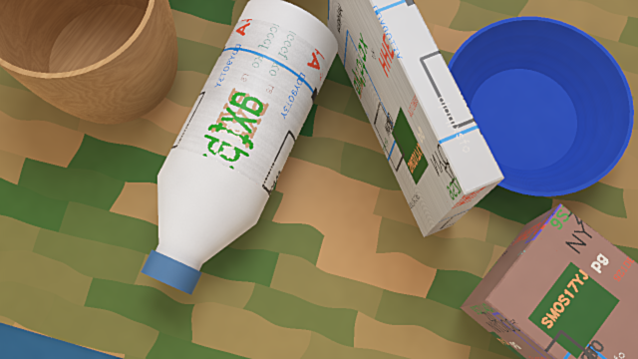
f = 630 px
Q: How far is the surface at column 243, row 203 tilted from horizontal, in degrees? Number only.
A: 51
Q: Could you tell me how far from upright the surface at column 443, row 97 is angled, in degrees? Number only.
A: 90
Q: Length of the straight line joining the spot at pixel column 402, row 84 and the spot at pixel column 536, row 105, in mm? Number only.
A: 141
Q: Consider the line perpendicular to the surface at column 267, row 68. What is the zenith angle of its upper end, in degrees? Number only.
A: 10
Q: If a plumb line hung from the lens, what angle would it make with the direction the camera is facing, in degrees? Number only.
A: 15
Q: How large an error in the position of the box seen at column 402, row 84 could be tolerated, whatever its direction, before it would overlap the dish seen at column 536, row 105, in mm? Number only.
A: 14
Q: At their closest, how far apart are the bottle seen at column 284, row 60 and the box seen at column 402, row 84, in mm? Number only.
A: 5
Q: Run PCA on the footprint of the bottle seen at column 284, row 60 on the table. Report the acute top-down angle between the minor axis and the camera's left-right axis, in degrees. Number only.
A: 23
